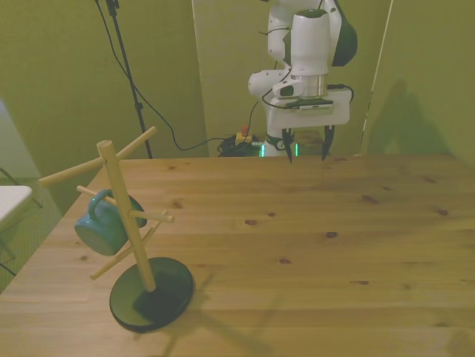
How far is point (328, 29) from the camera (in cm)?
61.4
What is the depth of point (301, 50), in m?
0.629
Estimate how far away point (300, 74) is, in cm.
65.4
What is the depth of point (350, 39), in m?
0.684
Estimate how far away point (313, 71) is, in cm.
64.1
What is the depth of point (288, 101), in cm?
68.6
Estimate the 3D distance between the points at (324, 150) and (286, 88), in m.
0.196
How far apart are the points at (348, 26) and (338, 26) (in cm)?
2.2
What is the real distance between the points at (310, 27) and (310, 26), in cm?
0.1
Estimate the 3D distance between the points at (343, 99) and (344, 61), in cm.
10.3
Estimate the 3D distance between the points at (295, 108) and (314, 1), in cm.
32.1
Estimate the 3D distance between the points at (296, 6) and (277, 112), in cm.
34.5
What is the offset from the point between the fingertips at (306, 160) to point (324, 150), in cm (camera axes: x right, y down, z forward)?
4.0, -2.4, -2.4
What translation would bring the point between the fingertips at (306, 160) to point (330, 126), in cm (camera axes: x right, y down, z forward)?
4.6, -8.2, -5.4
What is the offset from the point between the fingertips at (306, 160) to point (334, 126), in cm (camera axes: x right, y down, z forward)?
5.6, -8.0, -5.3
